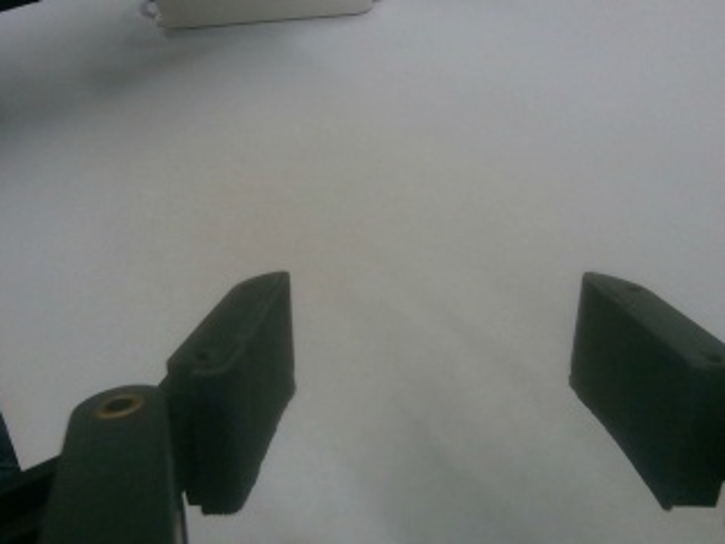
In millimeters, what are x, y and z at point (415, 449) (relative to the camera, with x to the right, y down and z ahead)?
(19, 62, 170)

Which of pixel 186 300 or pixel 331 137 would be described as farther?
pixel 331 137

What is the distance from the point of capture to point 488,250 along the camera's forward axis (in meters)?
0.223

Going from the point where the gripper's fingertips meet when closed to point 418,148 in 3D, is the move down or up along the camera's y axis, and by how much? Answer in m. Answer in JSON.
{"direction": "up", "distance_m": 0.076}

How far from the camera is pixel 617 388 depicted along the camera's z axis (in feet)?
0.281

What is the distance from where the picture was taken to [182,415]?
0.233 ft

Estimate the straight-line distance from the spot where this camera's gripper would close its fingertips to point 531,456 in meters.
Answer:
0.088

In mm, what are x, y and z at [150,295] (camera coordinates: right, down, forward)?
(-95, 11, 228)

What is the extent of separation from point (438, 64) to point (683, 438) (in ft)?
1.001

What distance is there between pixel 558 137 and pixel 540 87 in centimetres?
5.1

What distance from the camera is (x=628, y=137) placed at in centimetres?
26.2

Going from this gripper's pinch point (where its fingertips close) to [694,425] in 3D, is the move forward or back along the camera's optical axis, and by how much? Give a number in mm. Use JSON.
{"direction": "back", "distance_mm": 43}

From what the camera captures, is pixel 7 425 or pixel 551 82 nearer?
pixel 7 425

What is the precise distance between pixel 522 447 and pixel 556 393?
2.5 centimetres

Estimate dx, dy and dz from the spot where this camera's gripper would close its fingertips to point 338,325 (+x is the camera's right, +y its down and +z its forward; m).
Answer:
(-0.025, 0.016, 0.095)

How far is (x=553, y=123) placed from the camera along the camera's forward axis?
276 mm

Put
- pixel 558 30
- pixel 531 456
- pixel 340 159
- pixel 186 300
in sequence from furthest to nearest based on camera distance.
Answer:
pixel 558 30 > pixel 340 159 > pixel 186 300 > pixel 531 456

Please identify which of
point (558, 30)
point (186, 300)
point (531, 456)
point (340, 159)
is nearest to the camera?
point (531, 456)

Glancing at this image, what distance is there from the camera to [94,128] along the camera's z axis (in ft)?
1.055

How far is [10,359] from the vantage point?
0.697 ft

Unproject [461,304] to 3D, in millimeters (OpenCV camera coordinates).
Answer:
(42, 14, 206)

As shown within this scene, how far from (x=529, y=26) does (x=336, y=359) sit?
11.53 inches

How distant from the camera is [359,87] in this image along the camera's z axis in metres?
0.318

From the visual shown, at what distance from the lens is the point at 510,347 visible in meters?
0.191

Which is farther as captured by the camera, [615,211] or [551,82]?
[551,82]

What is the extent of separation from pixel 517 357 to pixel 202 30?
0.356 meters

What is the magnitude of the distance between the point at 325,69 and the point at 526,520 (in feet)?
0.969
